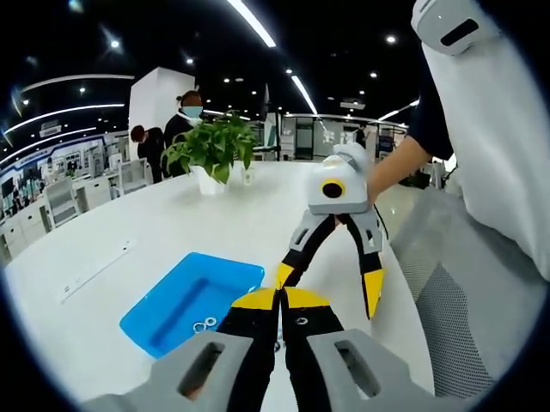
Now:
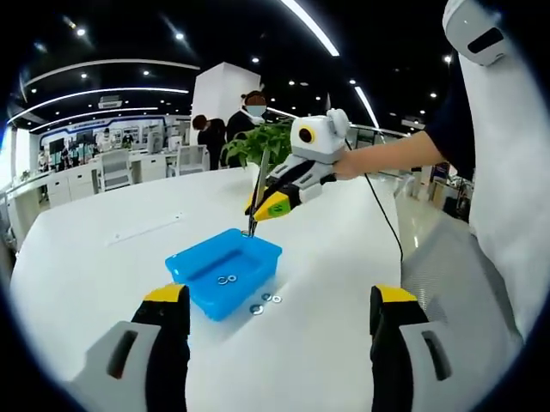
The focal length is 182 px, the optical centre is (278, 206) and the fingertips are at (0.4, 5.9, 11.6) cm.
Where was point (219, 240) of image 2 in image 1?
[179, 272]
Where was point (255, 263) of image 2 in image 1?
[230, 293]
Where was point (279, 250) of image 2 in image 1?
[262, 271]
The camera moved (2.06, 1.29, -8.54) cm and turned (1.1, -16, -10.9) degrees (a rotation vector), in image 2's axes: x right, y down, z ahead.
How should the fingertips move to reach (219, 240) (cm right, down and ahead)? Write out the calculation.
Same point in image 1: (179, 272)
Lens distortion: too large to triangulate
Depth ≈ 33.4 cm
Right of the camera ≈ -11.3 cm
Down from the camera ≈ 6.5 cm
Offset = (right, down, depth) - fingertips = (-11.3, 6.5, 33.4) - (0.4, 5.9, 11.6) = (-11.7, 0.6, 21.8) cm
Would closing now pinch that exact spot? no
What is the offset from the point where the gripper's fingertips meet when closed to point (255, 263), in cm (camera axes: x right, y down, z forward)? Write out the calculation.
Same point in image 1: (230, 293)
Lens distortion: too large to triangulate
Depth ≈ 34.0 cm
Right of the camera ≈ -4.4 cm
Down from the camera ≈ 11.1 cm
Offset = (right, down, depth) - fingertips = (-4.4, 11.1, 34.0) - (0.4, 5.9, 11.6) = (-4.8, 5.2, 22.4) cm
Would closing now pinch that exact spot? no
